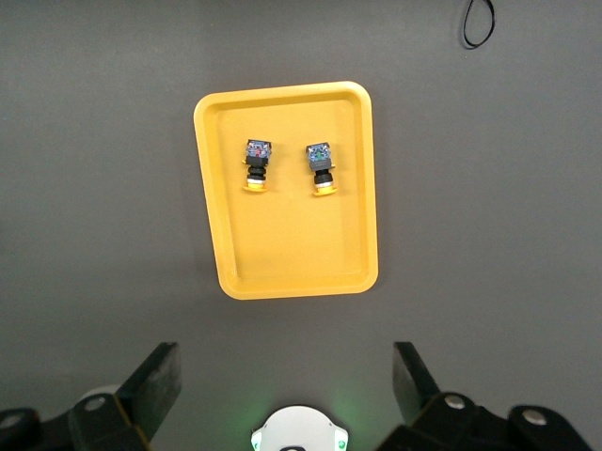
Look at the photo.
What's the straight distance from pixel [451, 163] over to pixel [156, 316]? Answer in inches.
22.8
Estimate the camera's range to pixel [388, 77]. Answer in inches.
21.4
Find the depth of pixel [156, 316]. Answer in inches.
26.4
